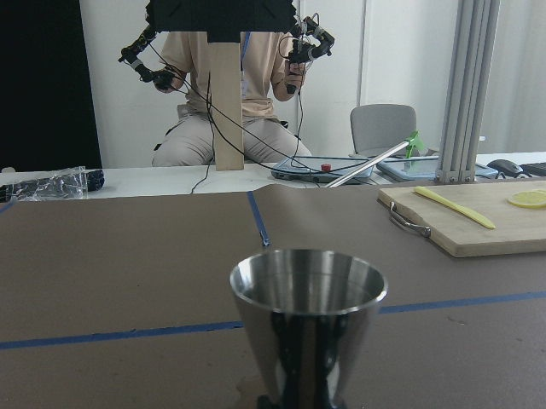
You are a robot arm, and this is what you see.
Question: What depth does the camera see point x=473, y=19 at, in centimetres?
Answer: 65 centimetres

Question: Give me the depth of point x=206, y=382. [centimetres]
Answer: 28 centimetres

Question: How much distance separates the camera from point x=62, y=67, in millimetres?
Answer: 2192 millimetres

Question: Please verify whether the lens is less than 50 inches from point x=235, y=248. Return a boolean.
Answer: true

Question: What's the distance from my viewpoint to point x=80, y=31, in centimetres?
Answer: 216 centimetres

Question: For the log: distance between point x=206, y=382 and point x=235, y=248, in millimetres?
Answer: 225 millimetres

